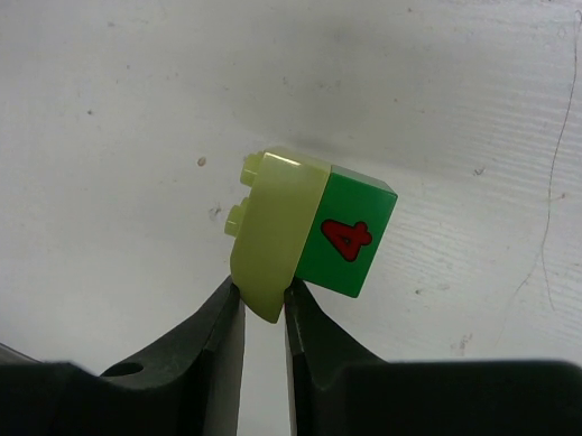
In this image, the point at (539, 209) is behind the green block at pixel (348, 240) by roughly 2.3 inches.
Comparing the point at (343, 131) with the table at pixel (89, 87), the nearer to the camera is the point at (343, 131).
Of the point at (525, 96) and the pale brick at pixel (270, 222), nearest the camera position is the pale brick at pixel (270, 222).
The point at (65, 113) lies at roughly 9.5 inches from the camera.
